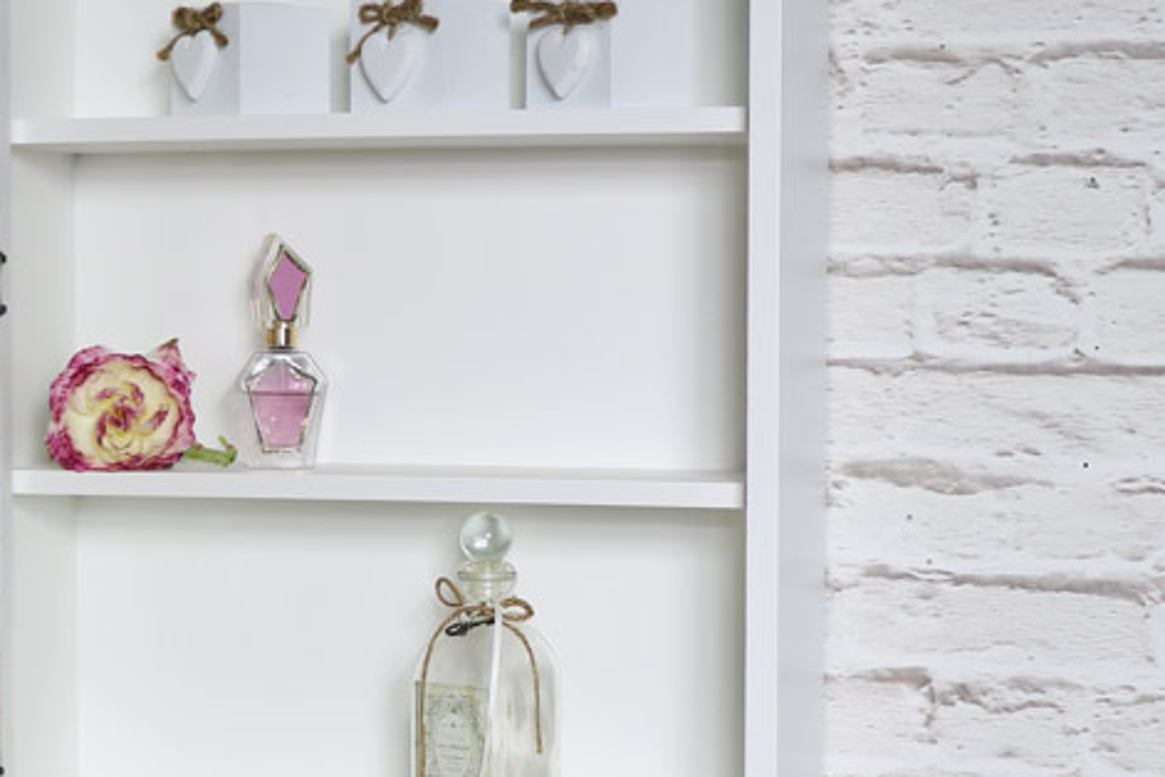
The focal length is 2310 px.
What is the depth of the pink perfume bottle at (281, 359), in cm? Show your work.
Endpoints: (288, 244), (260, 463)
True size ≈ 17.4 cm
Size in pixels = √((288 - 260)² + (463 - 244)²) = 221 px
Distance from the camera = focal length × true size / size in pixels = 2310 × 17.4 / 221 = 181.9 cm
